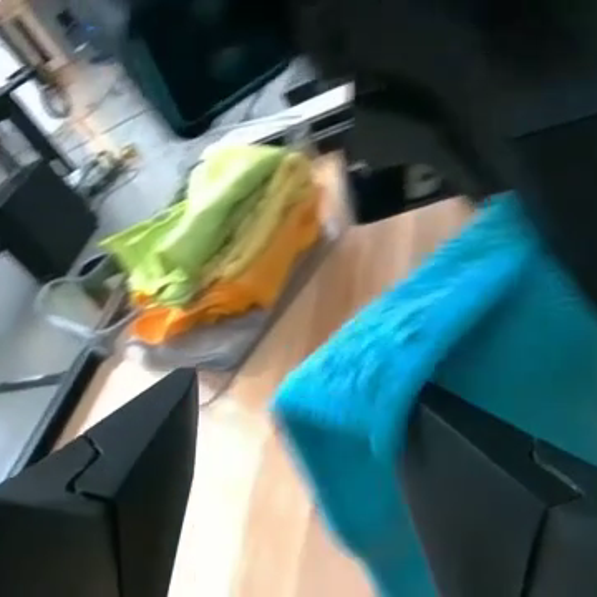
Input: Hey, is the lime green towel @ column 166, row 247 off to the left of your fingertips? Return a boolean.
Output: true
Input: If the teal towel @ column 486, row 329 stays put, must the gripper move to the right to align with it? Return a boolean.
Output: true
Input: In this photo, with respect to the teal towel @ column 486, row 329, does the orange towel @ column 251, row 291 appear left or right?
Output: left
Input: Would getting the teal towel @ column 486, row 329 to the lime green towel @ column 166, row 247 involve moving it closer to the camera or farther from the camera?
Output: farther
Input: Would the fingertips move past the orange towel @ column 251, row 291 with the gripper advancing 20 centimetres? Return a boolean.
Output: false
